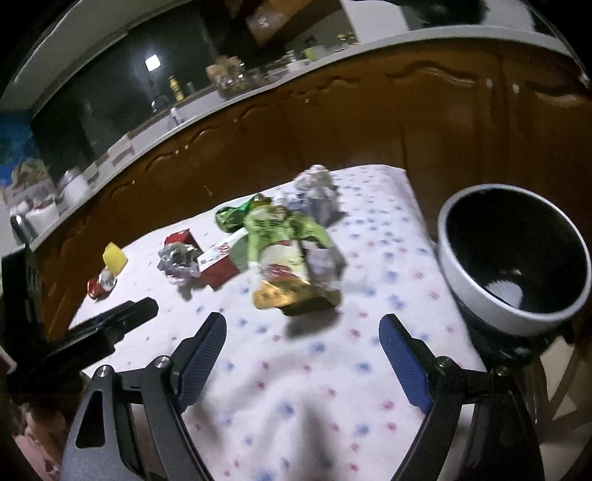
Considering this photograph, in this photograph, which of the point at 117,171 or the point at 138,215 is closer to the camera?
the point at 117,171

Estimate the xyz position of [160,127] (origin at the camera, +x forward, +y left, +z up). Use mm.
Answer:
(1374, 1137, 1030)

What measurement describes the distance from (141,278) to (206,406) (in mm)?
358

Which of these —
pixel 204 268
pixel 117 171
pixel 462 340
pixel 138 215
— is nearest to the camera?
pixel 462 340

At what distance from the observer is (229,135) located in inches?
49.50

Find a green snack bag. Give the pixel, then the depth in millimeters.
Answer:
(281,259), 202 millimeters

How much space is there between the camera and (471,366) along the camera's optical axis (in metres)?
0.120

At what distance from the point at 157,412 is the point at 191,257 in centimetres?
28.6

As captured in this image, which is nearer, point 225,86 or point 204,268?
point 204,268

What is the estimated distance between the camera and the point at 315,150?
4.173ft

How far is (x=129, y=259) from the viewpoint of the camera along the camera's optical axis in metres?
0.507

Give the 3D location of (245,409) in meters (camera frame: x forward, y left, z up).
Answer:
(0.151, 0.045, -0.127)

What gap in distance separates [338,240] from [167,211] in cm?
141.4

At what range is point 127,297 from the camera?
0.360 metres

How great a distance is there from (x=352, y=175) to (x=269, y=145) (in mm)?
1198

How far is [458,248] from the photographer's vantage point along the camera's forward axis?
0.234 metres

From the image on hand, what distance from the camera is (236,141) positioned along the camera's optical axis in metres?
1.296

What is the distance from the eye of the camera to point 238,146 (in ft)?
4.306
